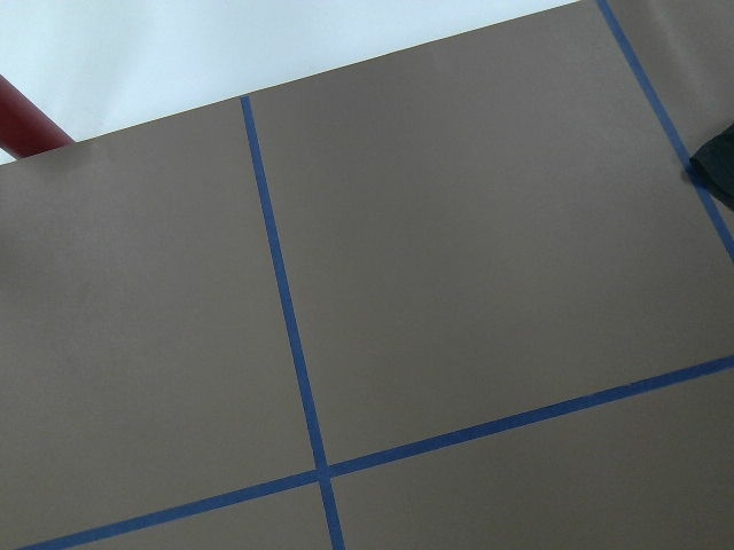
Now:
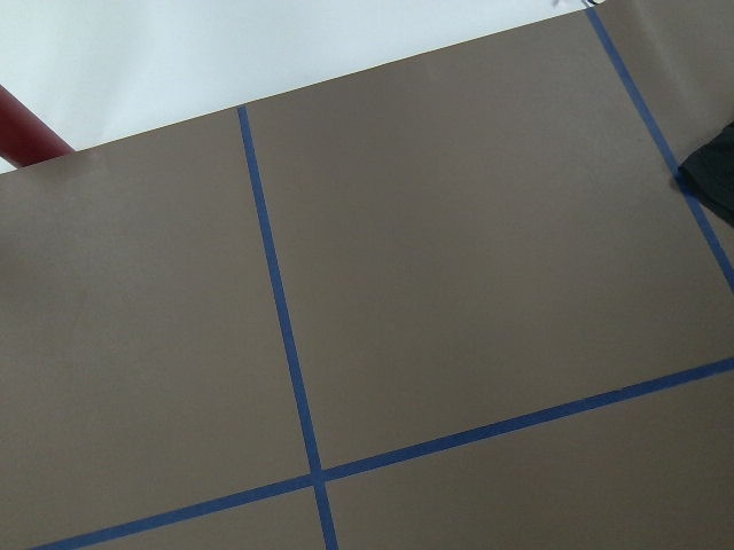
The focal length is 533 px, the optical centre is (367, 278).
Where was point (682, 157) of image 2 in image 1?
[694, 148]
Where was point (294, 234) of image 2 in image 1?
[298, 226]
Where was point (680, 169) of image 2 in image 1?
[692, 160]
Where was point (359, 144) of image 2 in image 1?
[364, 135]
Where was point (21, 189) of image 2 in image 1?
[21, 180]
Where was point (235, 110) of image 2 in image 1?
[239, 100]
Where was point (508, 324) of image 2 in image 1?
[516, 318]
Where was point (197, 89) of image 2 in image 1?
[199, 80]
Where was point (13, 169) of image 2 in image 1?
[12, 159]
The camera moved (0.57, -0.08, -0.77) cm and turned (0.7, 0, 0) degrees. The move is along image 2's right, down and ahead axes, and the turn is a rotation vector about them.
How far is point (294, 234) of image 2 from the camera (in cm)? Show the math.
In image 1: (298, 226)
Lens distortion: small
With the camera's turn undone = (298, 226) rotated by (-0.7, 0, 0) degrees = (298, 233)
Parallax in x = 298 − 294 = 4 px, too small to triangulate
Estimated depth ≈ 53.7 cm
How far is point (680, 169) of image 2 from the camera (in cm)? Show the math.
In image 1: (692, 160)
Lens distortion: small
With the camera's turn undone = (692, 160) rotated by (-0.7, 0, 0) degrees = (691, 167)
Parallax in x = 691 − 680 = 11 px
Pixels from centre = 691 − 367 = 324 px
Depth = (focal length × move right − pixels from centre × move ahead) / parallax = (533 × 0.57 − 324 × (-0.77)) / 11 = (303.81 − (-249.48)) / 11 = 553.29 / 11 = 50.3 cm
